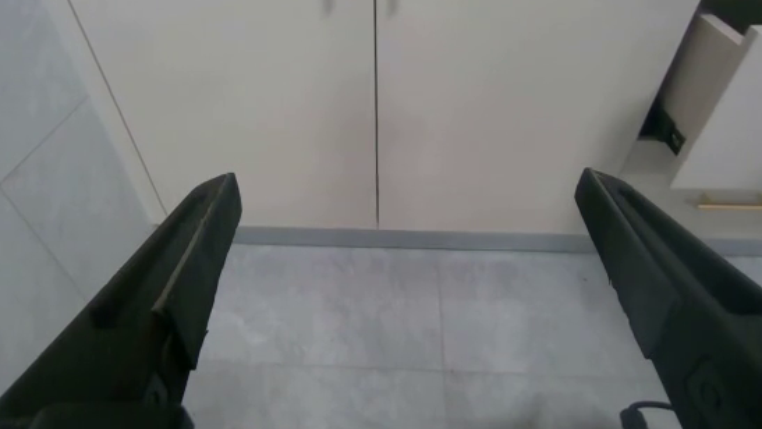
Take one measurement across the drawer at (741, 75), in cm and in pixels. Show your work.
Real span ≈ 24.1 cm
Endpoints: (741, 14), (741, 188)
Apparent span = 188 - 14 = 174 px
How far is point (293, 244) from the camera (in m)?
1.048
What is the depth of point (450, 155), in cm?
78.3
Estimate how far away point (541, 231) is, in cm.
90.8
